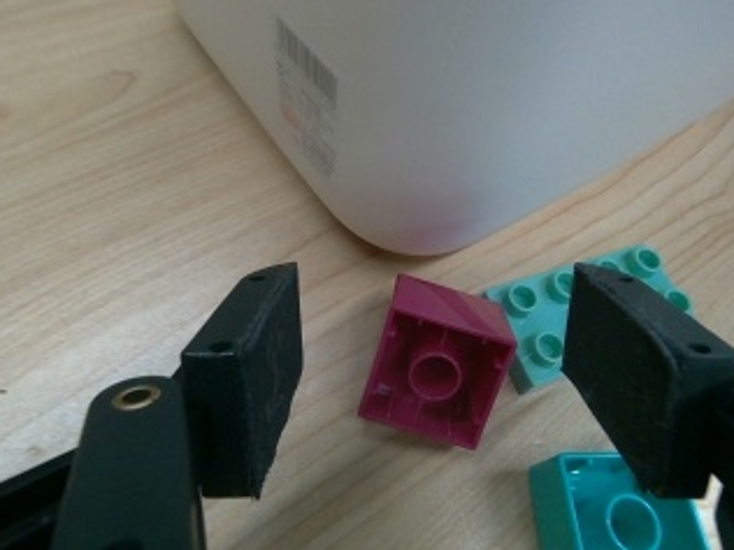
Query: Identify the one closer to the camera: the point at (711, 400) or the point at (691, 530).
Result: The point at (711, 400)
Query: Tell me whether the point at (609, 61) is closer to the camera than the point at (31, 328).
Result: Yep
Query: Of the two, the point at (354, 365) and the point at (77, 124), which one is farther back?
Result: The point at (77, 124)
